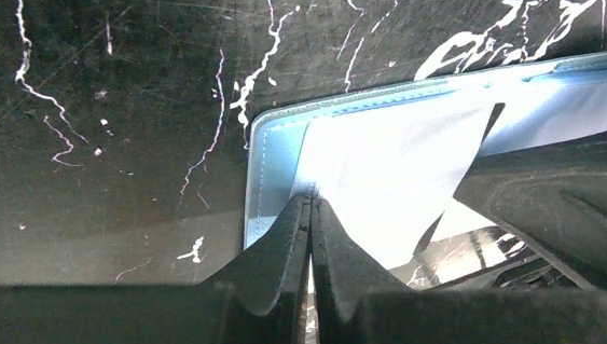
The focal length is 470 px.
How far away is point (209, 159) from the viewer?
0.395 ft

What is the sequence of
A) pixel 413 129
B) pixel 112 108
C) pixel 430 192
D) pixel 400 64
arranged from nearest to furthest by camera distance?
pixel 112 108
pixel 400 64
pixel 413 129
pixel 430 192

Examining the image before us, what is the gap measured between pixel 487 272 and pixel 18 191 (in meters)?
0.36

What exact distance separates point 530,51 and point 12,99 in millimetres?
138

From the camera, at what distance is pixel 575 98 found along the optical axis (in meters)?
0.16

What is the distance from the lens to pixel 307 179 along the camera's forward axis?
0.461ft

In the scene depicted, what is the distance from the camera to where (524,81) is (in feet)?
0.48

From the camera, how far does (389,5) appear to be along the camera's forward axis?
0.10 m

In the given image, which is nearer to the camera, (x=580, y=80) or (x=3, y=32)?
(x=3, y=32)

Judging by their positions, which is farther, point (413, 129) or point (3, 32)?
point (413, 129)

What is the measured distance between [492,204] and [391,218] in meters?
0.04

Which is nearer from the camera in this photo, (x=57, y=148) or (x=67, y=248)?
(x=57, y=148)

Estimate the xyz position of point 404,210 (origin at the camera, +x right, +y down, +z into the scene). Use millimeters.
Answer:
(39, 15, 181)

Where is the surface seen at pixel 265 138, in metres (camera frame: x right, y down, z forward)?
(-0.010, -0.009, 0.121)

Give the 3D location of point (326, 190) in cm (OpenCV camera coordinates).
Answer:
(0.7, 0.6, 14.9)

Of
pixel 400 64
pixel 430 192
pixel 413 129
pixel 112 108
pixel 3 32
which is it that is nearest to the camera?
pixel 3 32

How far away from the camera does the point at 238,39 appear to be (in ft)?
0.31

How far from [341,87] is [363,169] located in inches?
1.47

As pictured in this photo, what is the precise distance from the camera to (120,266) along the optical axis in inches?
5.66

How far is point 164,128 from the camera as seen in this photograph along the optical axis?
0.346 ft

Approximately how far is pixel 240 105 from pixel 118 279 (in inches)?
3.01

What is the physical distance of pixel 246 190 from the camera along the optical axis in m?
0.14
